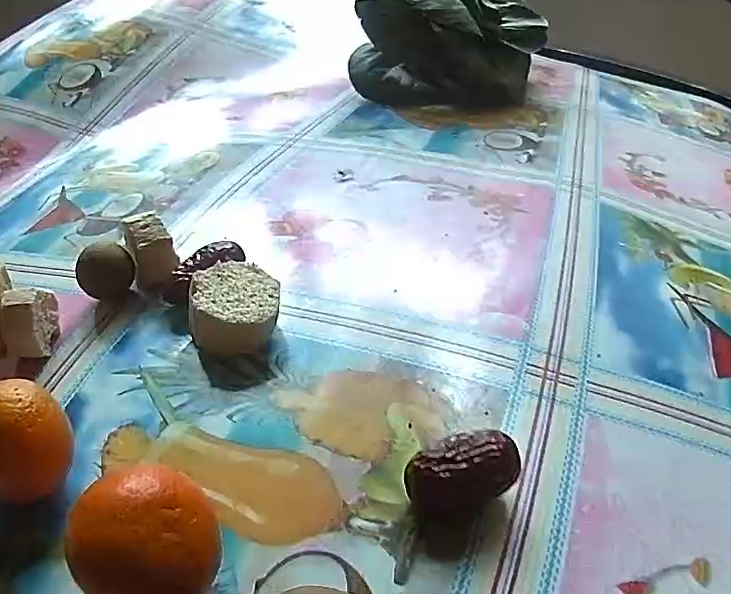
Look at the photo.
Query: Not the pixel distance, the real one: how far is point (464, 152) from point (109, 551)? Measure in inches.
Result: Approx. 11.0 in.
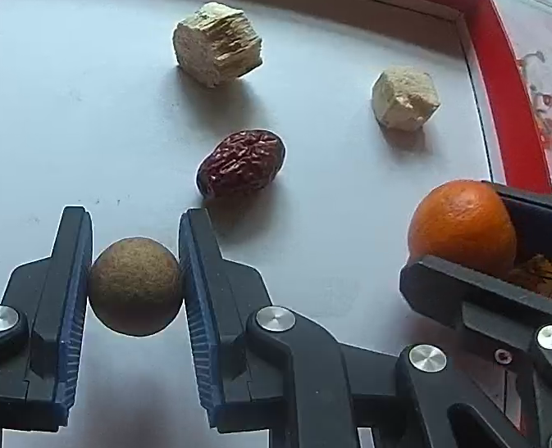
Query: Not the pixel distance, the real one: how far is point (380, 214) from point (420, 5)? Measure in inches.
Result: Approx. 4.7 in.
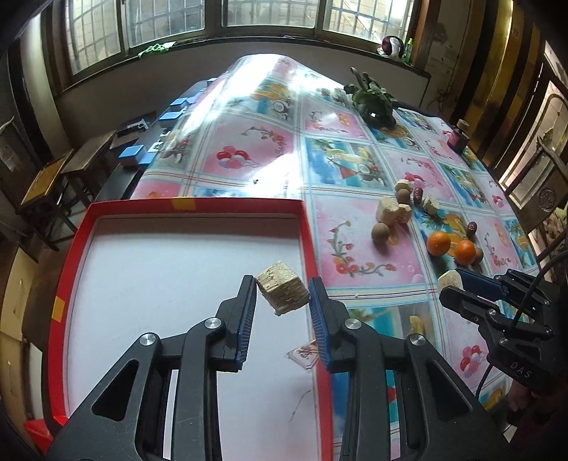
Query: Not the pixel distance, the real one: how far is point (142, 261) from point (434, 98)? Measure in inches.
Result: Approx. 71.9 in.
